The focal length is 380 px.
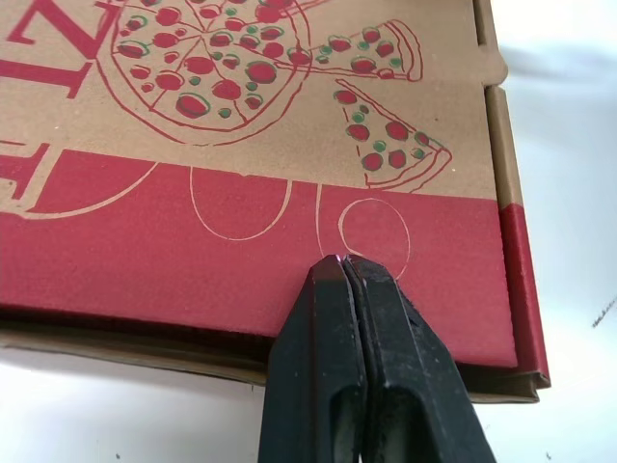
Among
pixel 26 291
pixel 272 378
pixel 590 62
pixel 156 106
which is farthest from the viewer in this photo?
pixel 590 62

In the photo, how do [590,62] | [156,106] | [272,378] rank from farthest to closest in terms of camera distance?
1. [590,62]
2. [156,106]
3. [272,378]

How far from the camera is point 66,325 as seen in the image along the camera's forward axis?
100 millimetres

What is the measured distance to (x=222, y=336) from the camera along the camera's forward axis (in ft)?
0.306

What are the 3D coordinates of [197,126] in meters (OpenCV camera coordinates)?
(-0.036, -0.033, 0.120)

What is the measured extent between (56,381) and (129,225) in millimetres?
53

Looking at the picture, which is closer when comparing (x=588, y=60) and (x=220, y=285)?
(x=220, y=285)

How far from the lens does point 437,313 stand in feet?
0.309

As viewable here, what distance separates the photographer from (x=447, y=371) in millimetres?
61

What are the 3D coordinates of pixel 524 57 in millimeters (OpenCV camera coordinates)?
(120, -97, 211)

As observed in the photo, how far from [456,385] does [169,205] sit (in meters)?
0.083

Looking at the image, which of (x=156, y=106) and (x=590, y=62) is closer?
(x=156, y=106)

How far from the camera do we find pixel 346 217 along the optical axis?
10.8cm

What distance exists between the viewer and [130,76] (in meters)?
0.128

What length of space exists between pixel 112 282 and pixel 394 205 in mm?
78

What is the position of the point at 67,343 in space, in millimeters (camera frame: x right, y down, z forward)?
(-67, 31, 104)

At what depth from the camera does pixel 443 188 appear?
0.115m

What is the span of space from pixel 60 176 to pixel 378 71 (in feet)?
0.359

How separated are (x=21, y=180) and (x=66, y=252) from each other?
0.029m

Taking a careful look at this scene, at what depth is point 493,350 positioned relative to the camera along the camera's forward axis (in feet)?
0.292

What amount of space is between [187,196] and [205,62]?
0.057m

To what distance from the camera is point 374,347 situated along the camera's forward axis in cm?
6.2

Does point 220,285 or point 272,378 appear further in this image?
point 220,285
